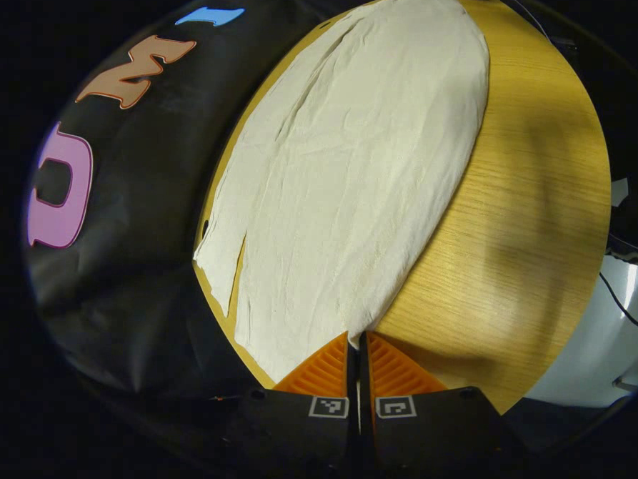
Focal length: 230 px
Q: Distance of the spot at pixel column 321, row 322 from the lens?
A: roughly 173 mm
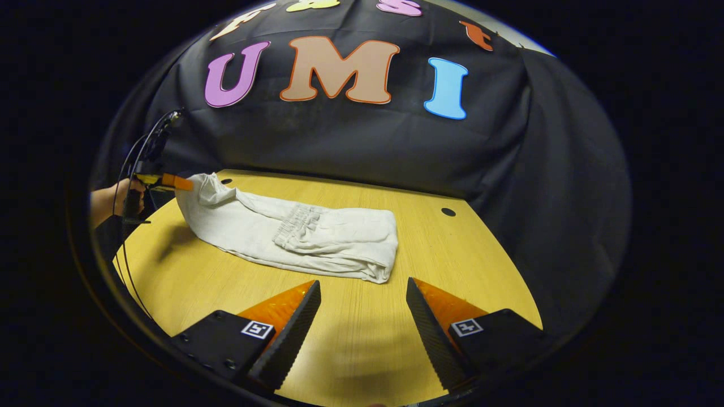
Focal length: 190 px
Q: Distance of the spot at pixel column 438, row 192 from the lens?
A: roughly 689 mm
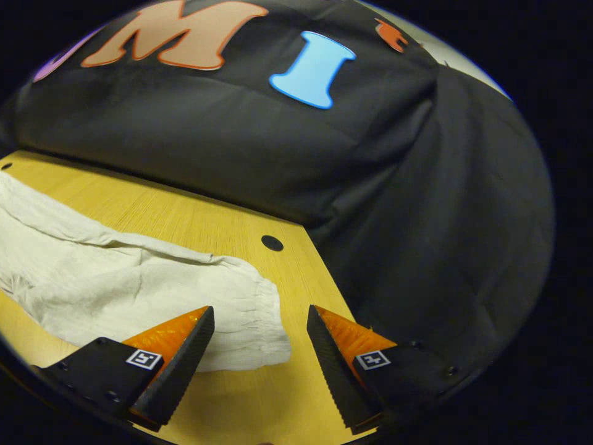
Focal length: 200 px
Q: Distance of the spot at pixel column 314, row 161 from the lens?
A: roughly 489 mm
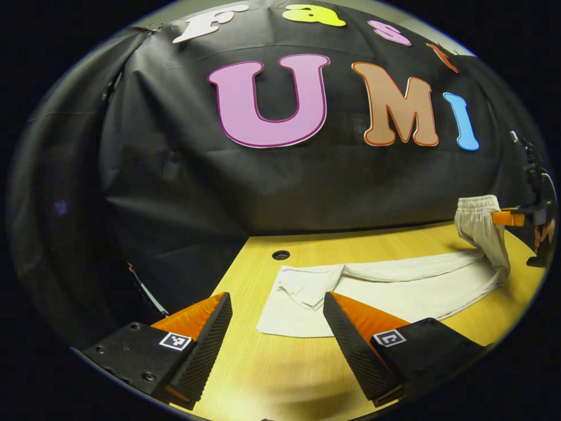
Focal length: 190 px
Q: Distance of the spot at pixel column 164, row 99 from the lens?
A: roughly 371 mm
